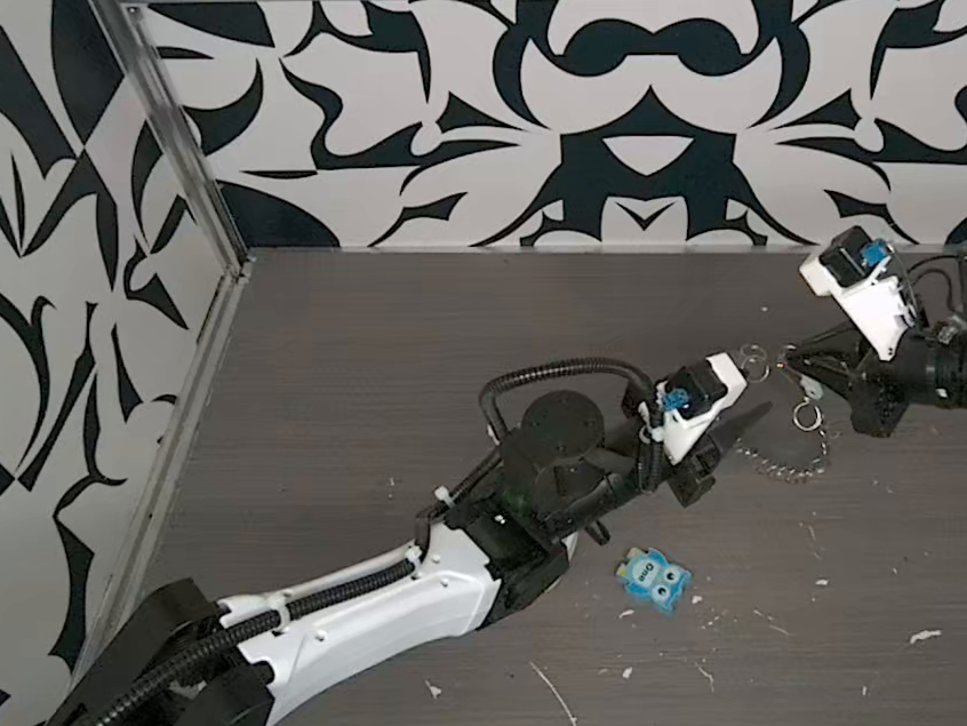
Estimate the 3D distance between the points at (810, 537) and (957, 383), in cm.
40.5
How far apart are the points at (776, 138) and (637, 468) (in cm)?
62.8
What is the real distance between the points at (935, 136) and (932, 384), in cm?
64.8
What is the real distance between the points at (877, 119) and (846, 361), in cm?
58.5
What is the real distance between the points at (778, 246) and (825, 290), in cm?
66.6
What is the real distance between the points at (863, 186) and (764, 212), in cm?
13.9
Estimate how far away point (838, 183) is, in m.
1.189
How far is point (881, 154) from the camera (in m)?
1.151
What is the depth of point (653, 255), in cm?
125.8
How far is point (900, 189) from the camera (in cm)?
120.7
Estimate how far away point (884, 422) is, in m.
0.632
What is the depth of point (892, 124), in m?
1.129
